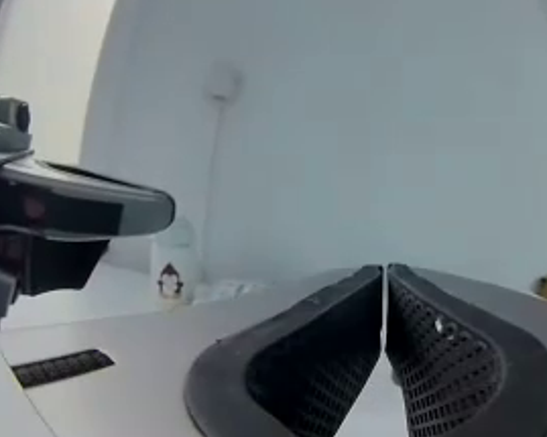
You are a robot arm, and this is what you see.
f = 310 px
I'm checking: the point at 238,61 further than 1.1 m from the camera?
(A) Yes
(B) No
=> B
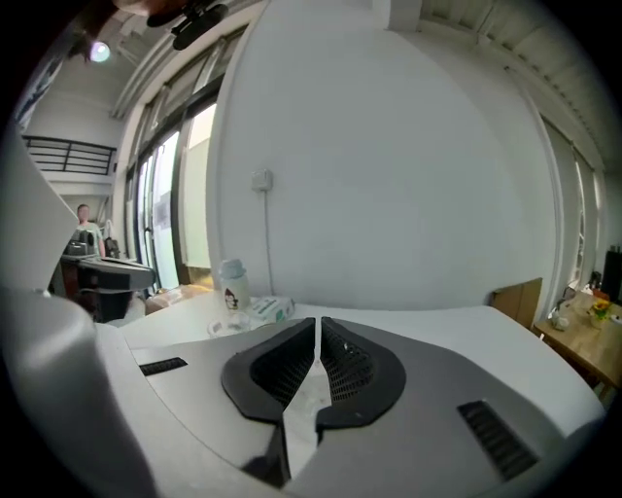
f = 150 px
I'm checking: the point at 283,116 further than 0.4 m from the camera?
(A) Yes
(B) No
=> A
